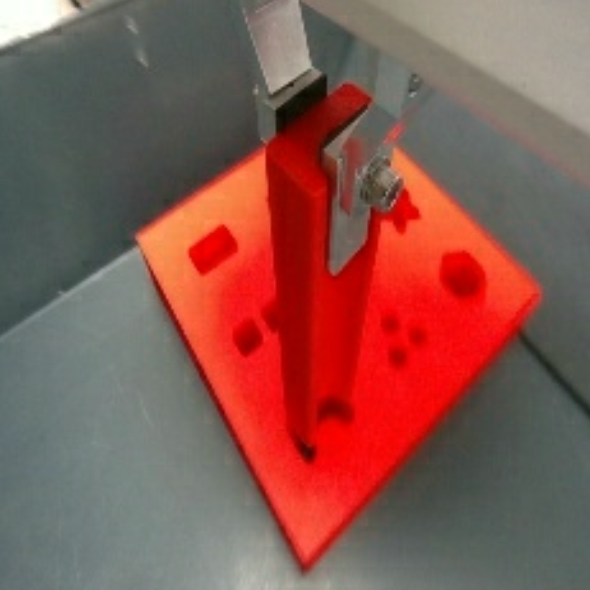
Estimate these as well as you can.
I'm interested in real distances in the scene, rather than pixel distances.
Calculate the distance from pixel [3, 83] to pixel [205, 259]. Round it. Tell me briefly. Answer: Estimated: 17 centimetres.
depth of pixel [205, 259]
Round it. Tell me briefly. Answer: I'd say 33 centimetres.
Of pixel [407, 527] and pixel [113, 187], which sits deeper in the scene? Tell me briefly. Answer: Pixel [113, 187] is more distant.
